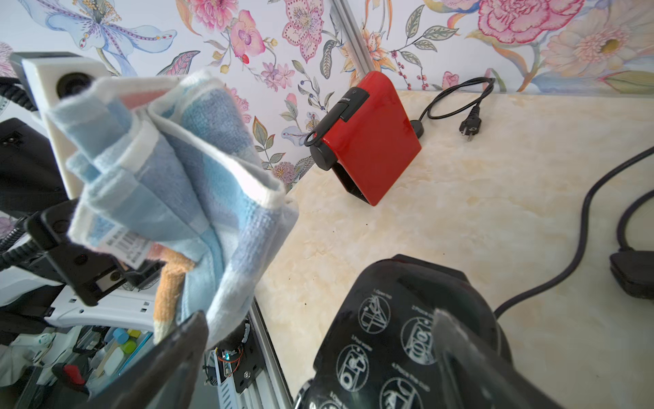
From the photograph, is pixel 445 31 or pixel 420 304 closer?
pixel 420 304

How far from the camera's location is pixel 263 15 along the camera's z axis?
2.028 ft

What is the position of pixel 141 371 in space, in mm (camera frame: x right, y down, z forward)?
(-49, 45, 63)

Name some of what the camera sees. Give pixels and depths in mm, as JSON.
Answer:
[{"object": "red coffee machine", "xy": [371, 141], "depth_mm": 469}]

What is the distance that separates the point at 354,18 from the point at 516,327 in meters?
0.795

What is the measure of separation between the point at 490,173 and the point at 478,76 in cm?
27.9

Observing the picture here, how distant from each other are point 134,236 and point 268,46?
69.4cm

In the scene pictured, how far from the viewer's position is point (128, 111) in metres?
0.087

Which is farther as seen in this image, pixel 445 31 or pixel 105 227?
pixel 445 31

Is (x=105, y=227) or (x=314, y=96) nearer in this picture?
(x=105, y=227)

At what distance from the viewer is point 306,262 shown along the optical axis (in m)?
0.545

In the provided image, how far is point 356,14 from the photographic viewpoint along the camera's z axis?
0.685m

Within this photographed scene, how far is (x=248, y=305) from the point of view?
103 mm

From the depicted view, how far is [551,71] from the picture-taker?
0.440 m

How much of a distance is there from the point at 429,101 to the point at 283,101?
1.402 ft

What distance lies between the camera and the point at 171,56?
552 mm

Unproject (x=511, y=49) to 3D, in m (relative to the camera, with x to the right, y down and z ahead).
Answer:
(0.390, -0.276, 0.462)

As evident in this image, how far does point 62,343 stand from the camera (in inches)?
38.23
